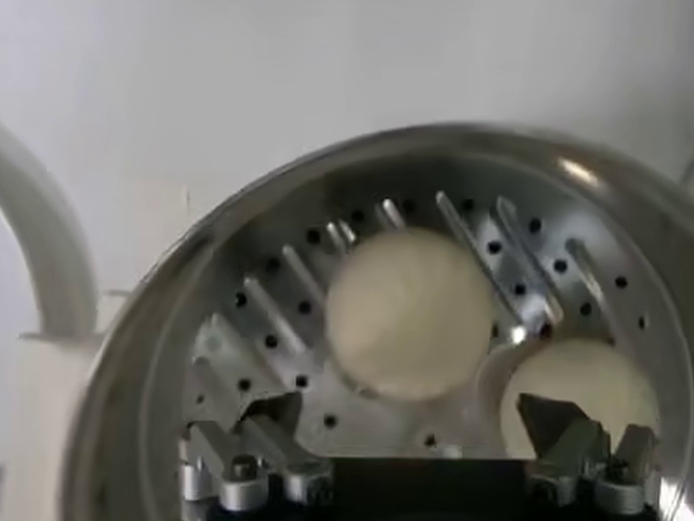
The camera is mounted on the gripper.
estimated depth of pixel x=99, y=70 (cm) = 40
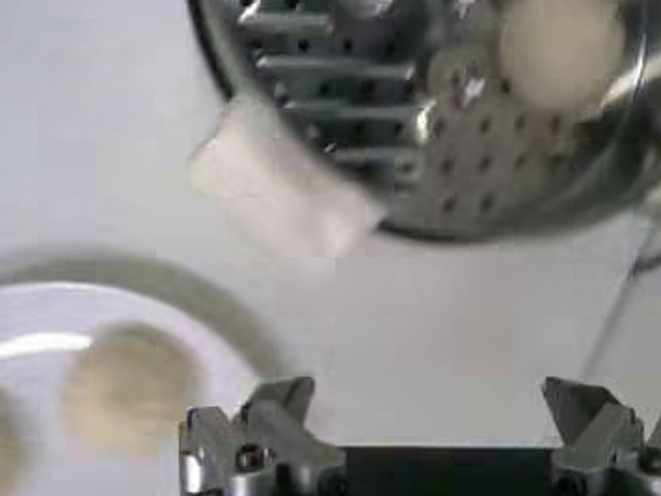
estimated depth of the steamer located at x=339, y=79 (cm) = 35
